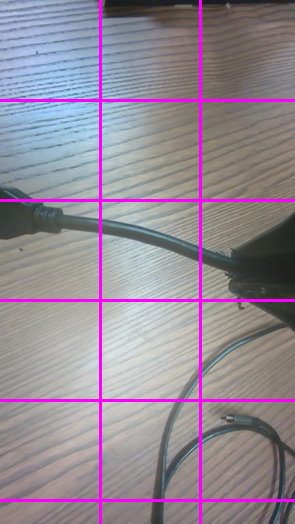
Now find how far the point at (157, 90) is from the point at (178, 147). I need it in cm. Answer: 5.6
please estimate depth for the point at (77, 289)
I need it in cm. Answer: 21.2
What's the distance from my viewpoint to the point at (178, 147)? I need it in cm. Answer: 25.3
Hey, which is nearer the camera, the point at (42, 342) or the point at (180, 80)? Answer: point at (42, 342)
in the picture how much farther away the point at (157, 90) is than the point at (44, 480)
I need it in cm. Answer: 5.7
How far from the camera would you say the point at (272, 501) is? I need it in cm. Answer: 25.5
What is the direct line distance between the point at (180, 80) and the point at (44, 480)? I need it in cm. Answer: 36.3
